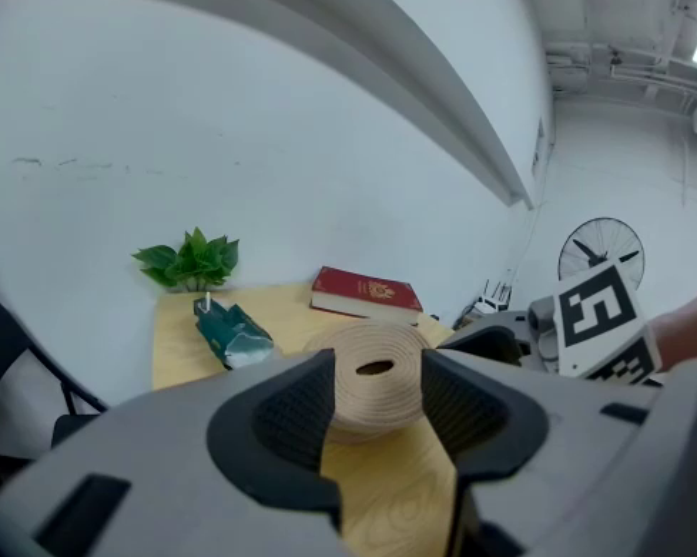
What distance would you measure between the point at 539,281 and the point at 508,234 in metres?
0.727

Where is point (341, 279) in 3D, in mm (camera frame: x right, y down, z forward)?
(-20, 4, 585)

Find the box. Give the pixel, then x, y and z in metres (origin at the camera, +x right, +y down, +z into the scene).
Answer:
(378, 383), at (0.036, 0.138, 0.270)

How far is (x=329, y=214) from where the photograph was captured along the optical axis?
59.3 cm

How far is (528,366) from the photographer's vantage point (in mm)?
140

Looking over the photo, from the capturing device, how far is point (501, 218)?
156.0 cm

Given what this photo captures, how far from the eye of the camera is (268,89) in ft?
1.164

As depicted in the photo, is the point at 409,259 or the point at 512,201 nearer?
the point at 409,259

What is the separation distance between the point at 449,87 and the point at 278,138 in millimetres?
610

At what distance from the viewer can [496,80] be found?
0.551m

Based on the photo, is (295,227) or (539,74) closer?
(295,227)

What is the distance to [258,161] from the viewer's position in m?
0.426

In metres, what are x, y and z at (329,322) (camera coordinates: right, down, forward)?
(-0.042, 0.099, 0.489)

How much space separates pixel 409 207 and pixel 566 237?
2365mm

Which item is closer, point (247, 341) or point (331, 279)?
point (247, 341)

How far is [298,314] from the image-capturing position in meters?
0.493

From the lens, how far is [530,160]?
1.227 m

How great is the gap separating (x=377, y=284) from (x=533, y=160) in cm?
199.5
